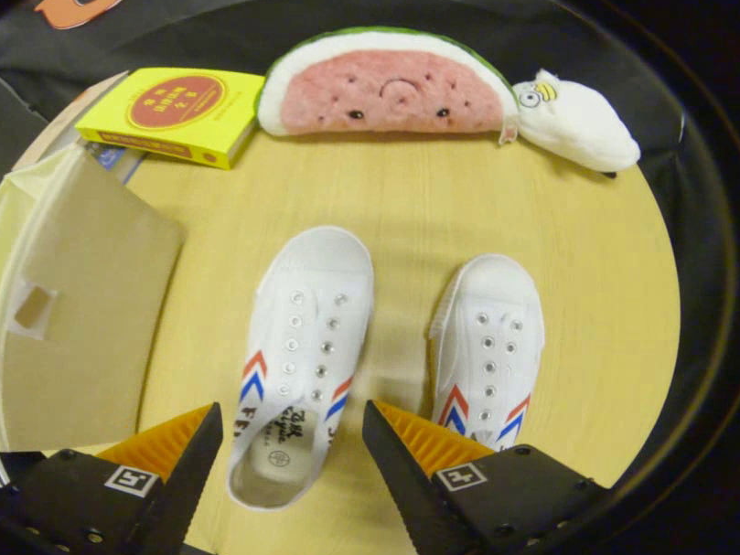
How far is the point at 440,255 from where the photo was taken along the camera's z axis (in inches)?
10.13

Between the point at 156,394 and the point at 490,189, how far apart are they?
411 millimetres

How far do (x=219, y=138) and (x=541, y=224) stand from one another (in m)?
0.366

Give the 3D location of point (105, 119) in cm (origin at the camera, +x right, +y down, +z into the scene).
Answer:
(-33.4, -26.0, 21.5)

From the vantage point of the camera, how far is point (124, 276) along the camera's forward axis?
180 mm

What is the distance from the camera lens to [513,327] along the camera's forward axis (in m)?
0.186

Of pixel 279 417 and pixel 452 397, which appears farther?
pixel 452 397

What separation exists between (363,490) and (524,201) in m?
0.346

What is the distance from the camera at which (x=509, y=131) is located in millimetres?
286

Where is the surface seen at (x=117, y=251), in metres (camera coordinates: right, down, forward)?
(-0.196, -0.025, 0.169)

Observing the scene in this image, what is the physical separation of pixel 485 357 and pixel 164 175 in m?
0.416

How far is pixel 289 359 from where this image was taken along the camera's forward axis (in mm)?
164

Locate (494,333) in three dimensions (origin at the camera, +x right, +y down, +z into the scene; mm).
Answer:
(87, 42, 186)

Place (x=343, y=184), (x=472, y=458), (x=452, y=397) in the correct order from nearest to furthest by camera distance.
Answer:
(x=472, y=458), (x=452, y=397), (x=343, y=184)

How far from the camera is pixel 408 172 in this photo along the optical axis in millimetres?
296

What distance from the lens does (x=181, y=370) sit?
0.212 meters

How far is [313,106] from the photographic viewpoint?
0.818 feet

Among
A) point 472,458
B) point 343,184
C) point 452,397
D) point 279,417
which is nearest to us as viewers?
point 472,458

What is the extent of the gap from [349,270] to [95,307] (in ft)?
0.644

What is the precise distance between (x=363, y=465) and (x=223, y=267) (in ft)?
0.779

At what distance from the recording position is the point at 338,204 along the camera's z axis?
0.921 ft

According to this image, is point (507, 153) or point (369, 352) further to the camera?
point (507, 153)
